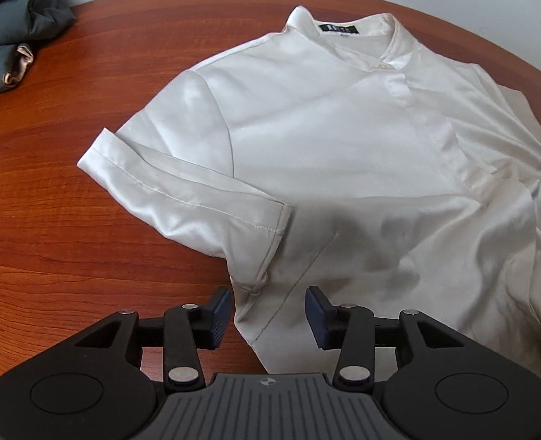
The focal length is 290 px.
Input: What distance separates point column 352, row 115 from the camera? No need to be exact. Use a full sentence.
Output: The z-distance from the camera to point column 352, row 115 is 0.26 m.
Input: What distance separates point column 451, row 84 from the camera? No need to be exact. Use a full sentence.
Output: The z-distance from the camera to point column 451, row 84 is 0.30 m.
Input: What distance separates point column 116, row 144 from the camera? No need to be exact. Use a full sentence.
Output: The z-distance from the camera to point column 116, row 144 is 0.22 m.
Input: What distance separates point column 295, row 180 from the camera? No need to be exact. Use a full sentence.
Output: The z-distance from the camera to point column 295, row 180 is 0.22 m.
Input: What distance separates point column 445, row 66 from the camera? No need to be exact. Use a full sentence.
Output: The z-distance from the camera to point column 445, row 66 is 0.31 m.
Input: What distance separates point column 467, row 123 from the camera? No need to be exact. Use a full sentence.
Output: The z-distance from the camera to point column 467, row 123 is 0.29 m.
